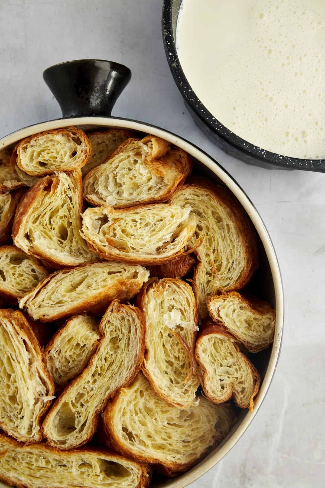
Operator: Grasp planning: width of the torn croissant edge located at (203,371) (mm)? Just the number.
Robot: 33
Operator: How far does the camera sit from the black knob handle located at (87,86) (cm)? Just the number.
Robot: 41.3
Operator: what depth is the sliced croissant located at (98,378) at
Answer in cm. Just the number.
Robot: 43.1
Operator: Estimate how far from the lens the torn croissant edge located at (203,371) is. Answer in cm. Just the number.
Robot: 42.9
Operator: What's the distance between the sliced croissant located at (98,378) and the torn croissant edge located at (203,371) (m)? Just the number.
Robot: 0.071
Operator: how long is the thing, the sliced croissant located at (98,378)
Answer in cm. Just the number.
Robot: 10.6
